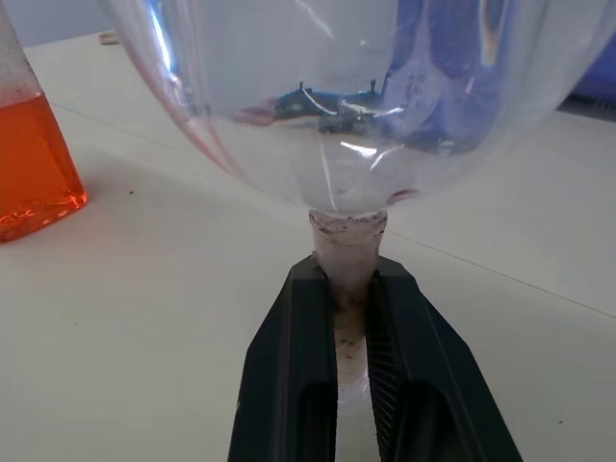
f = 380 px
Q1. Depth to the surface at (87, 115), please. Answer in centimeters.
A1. 34 cm

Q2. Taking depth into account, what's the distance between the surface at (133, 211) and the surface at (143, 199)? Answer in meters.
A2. 0.01 m

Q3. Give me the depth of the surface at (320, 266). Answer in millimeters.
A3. 80 mm

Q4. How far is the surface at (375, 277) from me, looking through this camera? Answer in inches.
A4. 3 in

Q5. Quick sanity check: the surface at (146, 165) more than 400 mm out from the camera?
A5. No

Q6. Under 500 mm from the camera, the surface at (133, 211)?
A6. Yes

